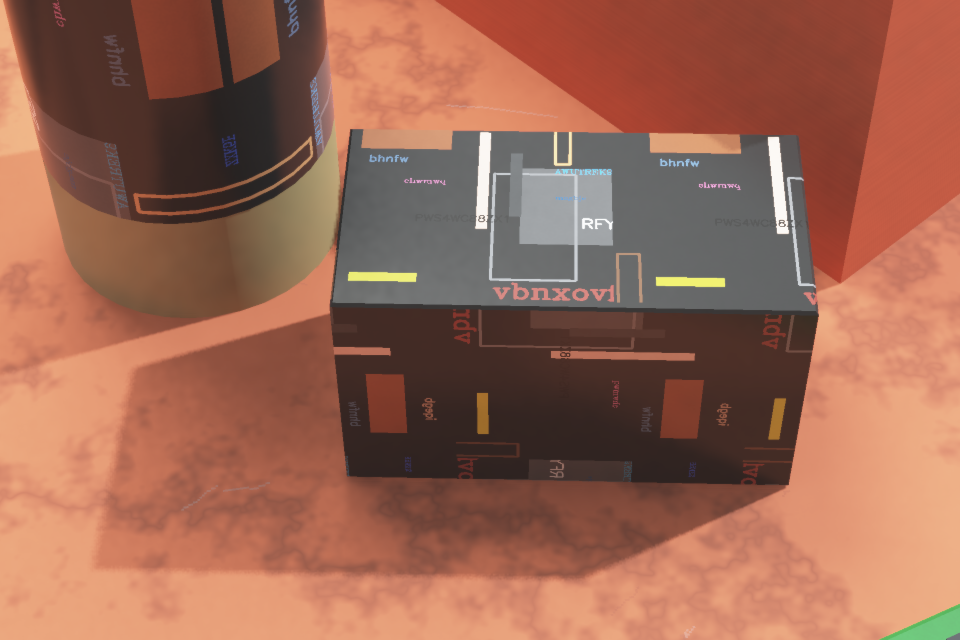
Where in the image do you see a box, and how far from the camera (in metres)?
[572, 306], 0.480 metres

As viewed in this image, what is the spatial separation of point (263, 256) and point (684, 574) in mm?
156

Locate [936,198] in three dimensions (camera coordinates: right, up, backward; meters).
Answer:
(0.142, 0.038, -0.596)

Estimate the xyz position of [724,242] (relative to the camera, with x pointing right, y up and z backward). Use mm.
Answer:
(63, 20, -494)

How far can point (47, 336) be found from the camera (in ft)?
1.873

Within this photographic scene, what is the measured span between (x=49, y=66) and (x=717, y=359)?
0.194 meters

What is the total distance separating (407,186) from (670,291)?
77mm

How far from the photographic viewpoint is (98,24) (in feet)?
1.617

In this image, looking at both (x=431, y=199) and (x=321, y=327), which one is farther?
(x=321, y=327)

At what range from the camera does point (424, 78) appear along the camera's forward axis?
647 millimetres

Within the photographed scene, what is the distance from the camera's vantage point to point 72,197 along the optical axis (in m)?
0.554

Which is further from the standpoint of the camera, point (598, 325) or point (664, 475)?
point (664, 475)

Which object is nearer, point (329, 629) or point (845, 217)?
point (329, 629)

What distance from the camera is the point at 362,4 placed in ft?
2.210

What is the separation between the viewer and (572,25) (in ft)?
2.028

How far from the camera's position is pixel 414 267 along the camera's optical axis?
0.489 metres

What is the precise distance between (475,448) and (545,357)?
0.043m

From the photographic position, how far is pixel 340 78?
2.124ft
